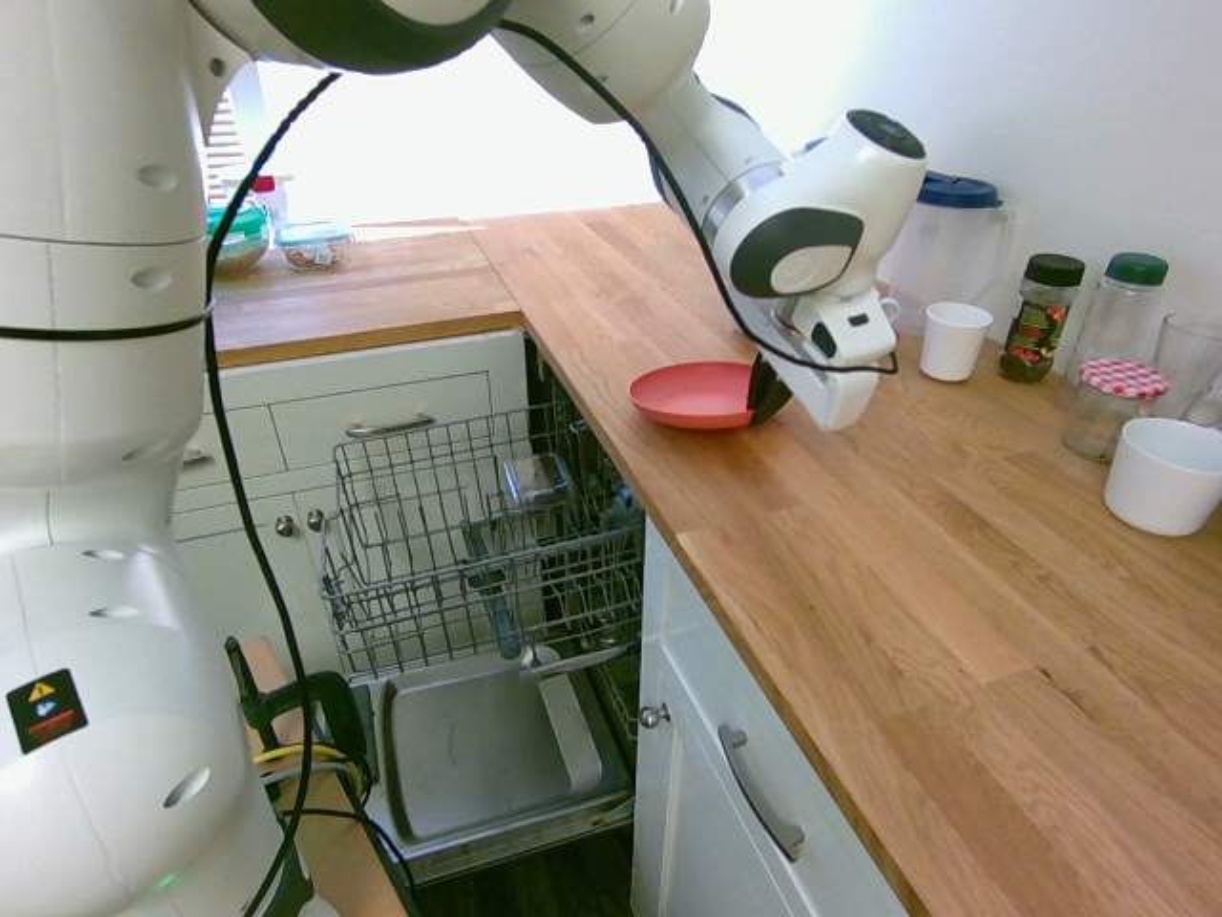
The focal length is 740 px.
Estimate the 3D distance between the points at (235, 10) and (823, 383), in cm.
54.6
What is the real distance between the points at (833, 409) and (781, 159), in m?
0.224
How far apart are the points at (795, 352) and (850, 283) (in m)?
0.097
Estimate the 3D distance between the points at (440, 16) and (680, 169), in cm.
38.8
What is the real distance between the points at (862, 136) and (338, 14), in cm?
42.7
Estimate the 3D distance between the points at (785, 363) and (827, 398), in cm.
6.5
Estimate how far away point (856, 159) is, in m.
0.545
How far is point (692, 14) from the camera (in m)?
0.380
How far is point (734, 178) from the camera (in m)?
0.563
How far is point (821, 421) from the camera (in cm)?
69.8
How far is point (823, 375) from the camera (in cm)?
68.4
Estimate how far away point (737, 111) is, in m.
0.610
